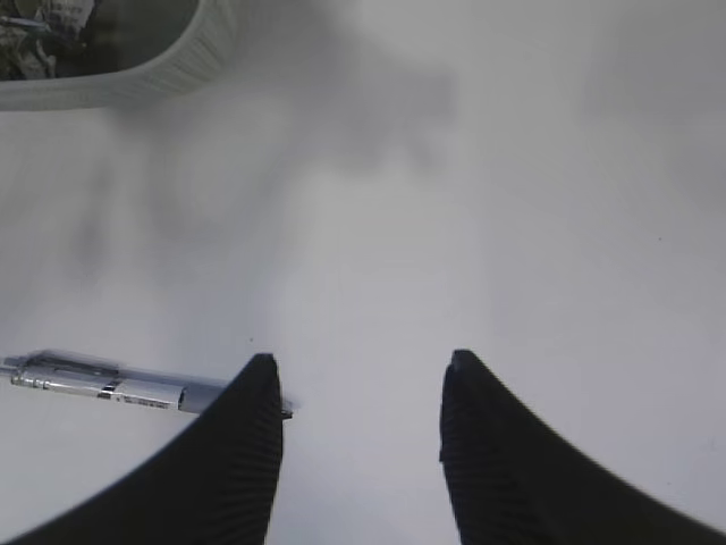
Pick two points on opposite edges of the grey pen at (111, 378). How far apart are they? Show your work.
True span ≈ 1.8 cm
Opposite edges: (109, 399), (114, 364)
Span in pixels = sqrt((114 - 109)^2 + (399 - 364)^2) = 35 px
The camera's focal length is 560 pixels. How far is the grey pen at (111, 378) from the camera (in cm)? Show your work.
Distance = focal length * true span / span in pixels = 560 * 1.8 / 35 = 28.8 cm
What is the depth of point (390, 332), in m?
0.285
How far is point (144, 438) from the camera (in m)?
0.289
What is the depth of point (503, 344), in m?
0.286
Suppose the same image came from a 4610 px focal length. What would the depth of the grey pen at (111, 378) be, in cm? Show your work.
Distance = focal length * true span / span in pixels = 4610 * 1.8 / 35 = 237.1 cm
